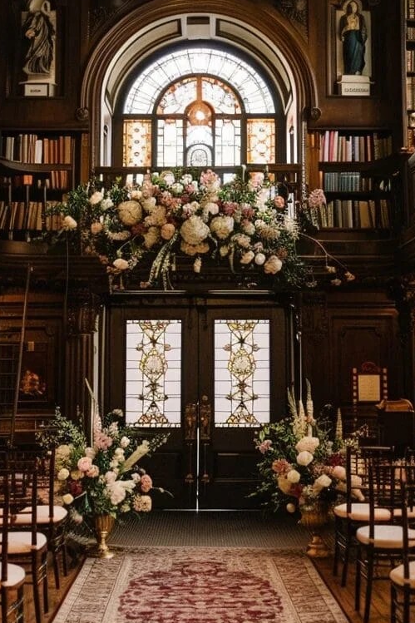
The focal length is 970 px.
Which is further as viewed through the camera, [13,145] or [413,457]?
[13,145]

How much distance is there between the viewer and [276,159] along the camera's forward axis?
1184 cm

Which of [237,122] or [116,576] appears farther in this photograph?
[237,122]

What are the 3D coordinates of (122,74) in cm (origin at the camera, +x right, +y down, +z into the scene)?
(-105, -293, 1187)

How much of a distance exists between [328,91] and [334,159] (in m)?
0.80

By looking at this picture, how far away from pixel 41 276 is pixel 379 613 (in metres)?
5.38

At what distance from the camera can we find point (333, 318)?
10676 millimetres

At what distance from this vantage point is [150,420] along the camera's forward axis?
10898mm

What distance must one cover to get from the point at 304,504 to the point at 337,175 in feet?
12.8

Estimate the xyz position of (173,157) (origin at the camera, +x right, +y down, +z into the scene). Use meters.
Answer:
(-0.42, -1.90, 11.90)

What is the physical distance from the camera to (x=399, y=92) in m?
10.6

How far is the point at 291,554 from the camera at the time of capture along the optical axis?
838 cm

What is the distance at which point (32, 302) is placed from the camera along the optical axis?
10544 mm

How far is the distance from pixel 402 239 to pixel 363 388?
1.66 metres

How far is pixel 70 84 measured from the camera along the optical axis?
35.6ft

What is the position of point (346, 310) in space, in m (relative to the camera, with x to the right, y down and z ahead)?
(1.52, -0.01, 10.67)

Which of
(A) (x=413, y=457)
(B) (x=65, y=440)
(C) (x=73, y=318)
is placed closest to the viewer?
(A) (x=413, y=457)

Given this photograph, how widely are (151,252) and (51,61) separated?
9.67 feet

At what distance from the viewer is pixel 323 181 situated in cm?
1076

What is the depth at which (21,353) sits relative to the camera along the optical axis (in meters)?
9.26

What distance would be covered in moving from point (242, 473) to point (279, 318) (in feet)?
5.77

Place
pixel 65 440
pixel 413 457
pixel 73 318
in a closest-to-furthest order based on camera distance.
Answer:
pixel 413 457
pixel 65 440
pixel 73 318
